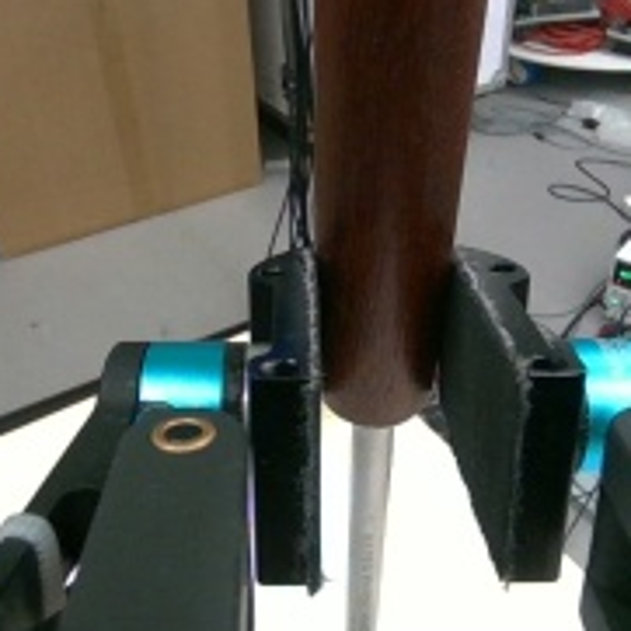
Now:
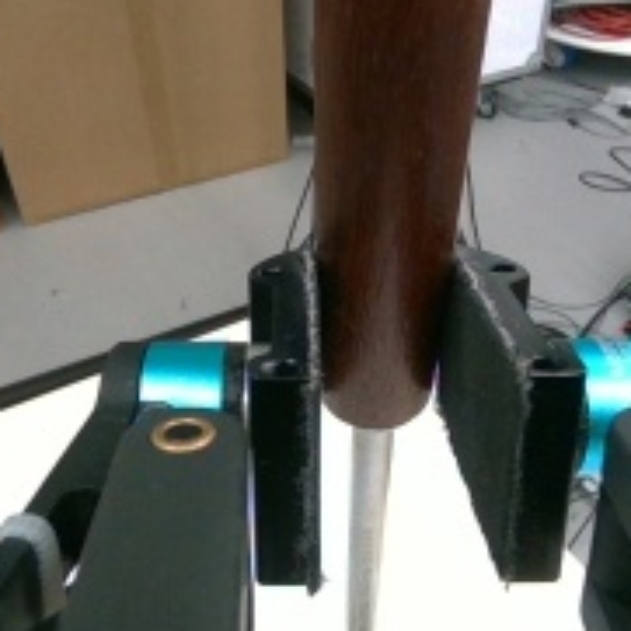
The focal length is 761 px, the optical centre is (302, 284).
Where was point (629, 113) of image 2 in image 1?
[593, 125]
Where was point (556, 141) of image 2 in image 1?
[523, 155]
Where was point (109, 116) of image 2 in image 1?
[83, 148]
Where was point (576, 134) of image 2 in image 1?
[543, 147]
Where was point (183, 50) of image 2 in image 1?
[153, 80]
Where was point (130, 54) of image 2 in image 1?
[102, 85]
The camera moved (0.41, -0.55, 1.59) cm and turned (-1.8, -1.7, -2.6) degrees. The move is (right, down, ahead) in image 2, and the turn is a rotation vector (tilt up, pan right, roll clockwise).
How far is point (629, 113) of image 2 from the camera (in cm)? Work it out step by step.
Match in image 1: (593, 125)
Lens distortion: small
Without the rotation = (593, 125) rotated by (1.8, 1.7, 2.6) degrees = (629, 112)
Disparity in y = 112 - 113 = -1 px, too small to triangulate
Depth by eye: about 232.1 cm
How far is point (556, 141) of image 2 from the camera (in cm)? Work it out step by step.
Match in image 1: (523, 155)
Lens distortion: small
Without the rotation = (523, 155) rotated by (1.8, 1.7, 2.6) degrees = (555, 140)
Disparity in x = 555 - 556 = -1 px, too small to triangulate
Depth by eye: about 221.1 cm
